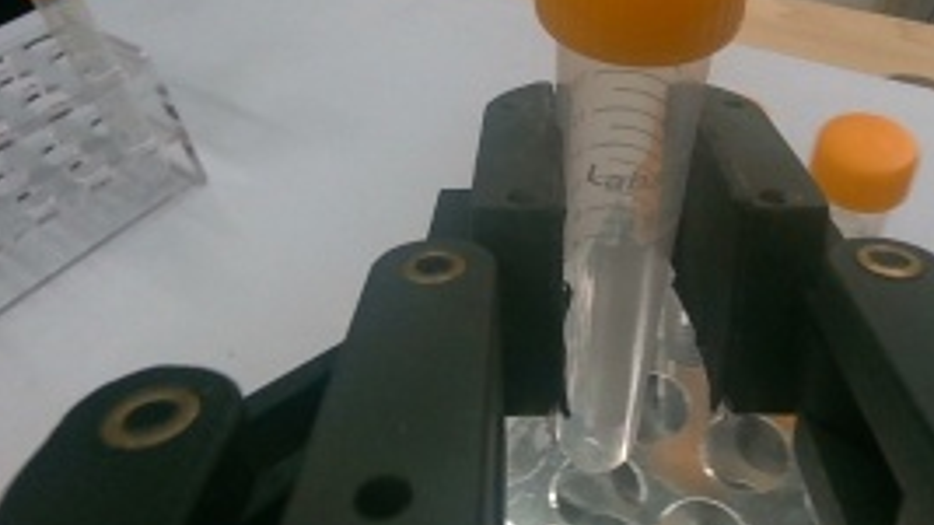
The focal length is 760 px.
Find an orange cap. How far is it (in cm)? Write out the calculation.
Position in the image: (865, 159)
Edges: (815, 145), (911, 178)
Size in the image = sqrt((911 - 815)^2 + (178 - 145)^2) = 102 px
Real size ≈ 2.0 cm
Depth = focal length * real size / size in the image = 760 * 2.0 / 102 = 14.9 cm
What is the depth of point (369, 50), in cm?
45.4
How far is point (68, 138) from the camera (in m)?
0.315
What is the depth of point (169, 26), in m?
0.499
